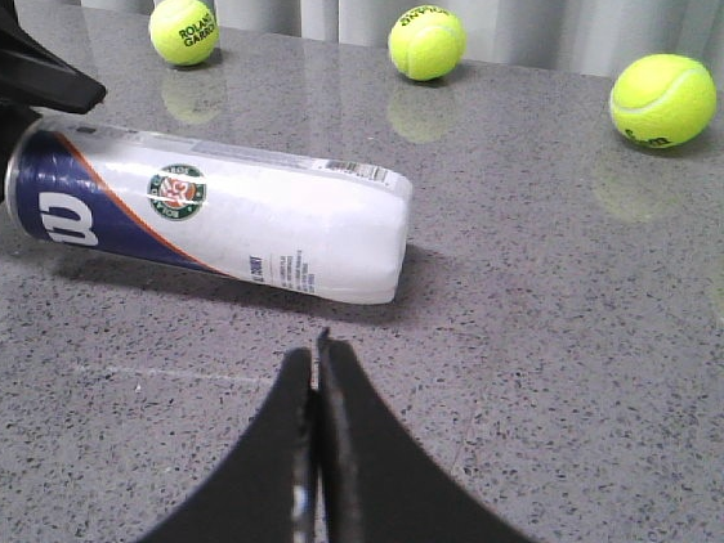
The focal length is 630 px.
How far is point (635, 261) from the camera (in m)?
0.370
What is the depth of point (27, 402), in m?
0.302
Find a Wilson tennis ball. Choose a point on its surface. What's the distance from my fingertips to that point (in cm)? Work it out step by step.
Where the fingertips would meet: at (323, 393), depth ~ 11.7 cm
Wilson tennis ball: at (428, 37), depth ~ 56.3 cm
Ahead = object depth - fingertip depth = 56.3 - 11.7 = 44.6 cm
Right of the fingertips ~ 10.4 cm
Down from the fingertips ~ -19.3 cm
Straight-line distance = sqrt(ahead**2 + right**2 + down**2) = sqrt(44.6**2 + 10.4**2 + (-19.3)**2) = 49.7 cm
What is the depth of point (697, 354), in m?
0.309
